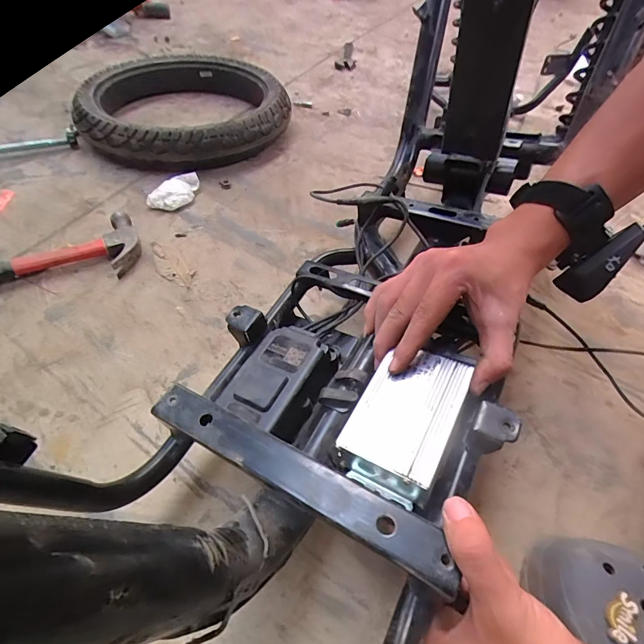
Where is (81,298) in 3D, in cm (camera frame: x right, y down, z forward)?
(-28.2, -2.8, 45.2)

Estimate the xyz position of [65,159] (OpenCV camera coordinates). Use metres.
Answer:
(-0.411, -0.260, 0.619)

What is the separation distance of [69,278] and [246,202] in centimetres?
26.4

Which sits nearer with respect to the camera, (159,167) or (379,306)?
(379,306)

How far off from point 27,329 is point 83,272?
94 mm

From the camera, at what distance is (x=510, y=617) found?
186 mm

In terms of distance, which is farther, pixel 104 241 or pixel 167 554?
pixel 104 241

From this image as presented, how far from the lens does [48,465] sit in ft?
1.10

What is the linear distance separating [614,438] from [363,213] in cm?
35.0

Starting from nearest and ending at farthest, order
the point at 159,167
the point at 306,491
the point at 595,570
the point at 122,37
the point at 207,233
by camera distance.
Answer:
1. the point at 306,491
2. the point at 595,570
3. the point at 207,233
4. the point at 159,167
5. the point at 122,37

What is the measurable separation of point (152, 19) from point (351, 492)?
4.233ft

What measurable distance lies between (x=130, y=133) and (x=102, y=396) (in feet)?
1.35

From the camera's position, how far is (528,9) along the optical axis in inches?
12.87

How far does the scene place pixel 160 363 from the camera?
0.41 meters

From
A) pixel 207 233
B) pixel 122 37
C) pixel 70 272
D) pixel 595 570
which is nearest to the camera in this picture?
pixel 595 570

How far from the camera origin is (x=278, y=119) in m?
0.69

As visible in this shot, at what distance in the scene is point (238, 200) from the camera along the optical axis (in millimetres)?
597

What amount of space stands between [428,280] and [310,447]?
0.15 m

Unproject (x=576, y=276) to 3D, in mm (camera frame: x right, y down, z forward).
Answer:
(206, -36, 312)

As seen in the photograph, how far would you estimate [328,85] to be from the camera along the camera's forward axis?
0.95 metres

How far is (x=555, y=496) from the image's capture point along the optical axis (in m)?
0.34

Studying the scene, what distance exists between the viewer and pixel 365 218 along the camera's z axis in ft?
1.52

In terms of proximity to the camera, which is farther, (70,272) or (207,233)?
(207,233)
